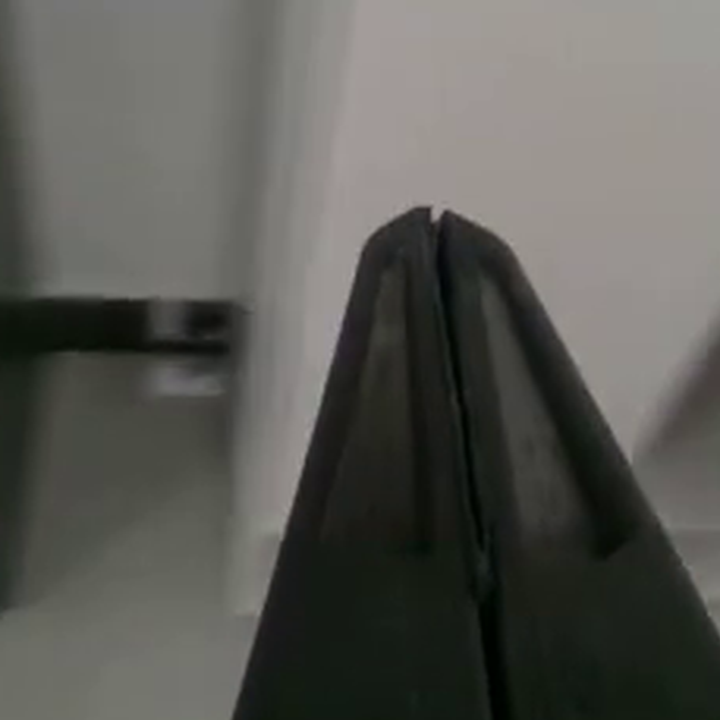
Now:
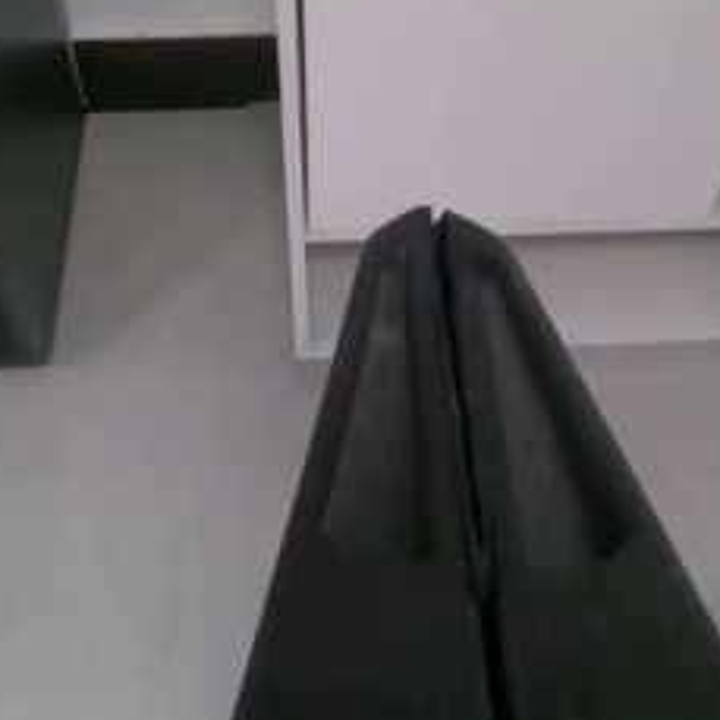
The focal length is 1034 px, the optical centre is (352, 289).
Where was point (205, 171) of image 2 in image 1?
[154, 421]
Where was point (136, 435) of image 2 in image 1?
[86, 681]
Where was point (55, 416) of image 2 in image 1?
[13, 661]
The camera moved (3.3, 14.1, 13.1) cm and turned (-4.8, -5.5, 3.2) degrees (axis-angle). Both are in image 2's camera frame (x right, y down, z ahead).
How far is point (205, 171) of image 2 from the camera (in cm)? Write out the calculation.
Match in image 1: (154, 421)
Lens distortion: small
Corrected for the turn = (154, 421) rotated by (4.8, 5.5, -3.2) degrees = (262, 340)
Disparity in y = 340 - 171 = 169 px
Pixels from centre = 340 - 289 = 51 px
Depth = (focal length × move down - pixels from centre × move ahead) / disparity = (1034 × 14.1 - 51 × 13.1) / 169 = (14579.4 - 668.1) / 169 = 13911.3 / 169 = 82.3 cm
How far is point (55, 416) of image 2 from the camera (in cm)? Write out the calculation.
Match in image 1: (13, 661)
Lens distortion: small
Corrected for the turn = (13, 661) rotated by (4.8, 5.5, -3.2) degrees = (145, 572)
Disparity in y = 572 - 416 = 156 px
Pixels from centre = 572 - 289 = 283 px
Depth = (focal length × move down - pixels from centre × move ahead) / disparity = (1034 × 14.1 - 283 × 13.1) / 156 = (14579.4 - 3707.3) / 156 = 10872.1 / 156 = 69.7 cm
